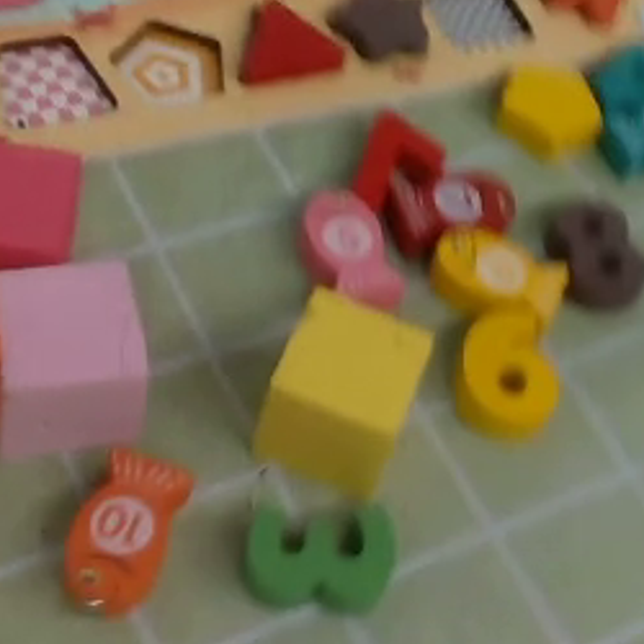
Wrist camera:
If a tool must reach the yellow cube at [346, 390] from the side not facing the orange fish, is that right or left, from the camera's view? Return JSON.
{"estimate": "right"}
When the wrist drifts left in the image from above the orange fish, is it going away from or toward the yellow cube at [346, 390]? Return JSON.
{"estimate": "away from"}
If paint floods the photo upward from the bottom, does the orange fish stay clear of it longer than the yellow cube at [346, 390]? Return JSON.
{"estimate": "no"}
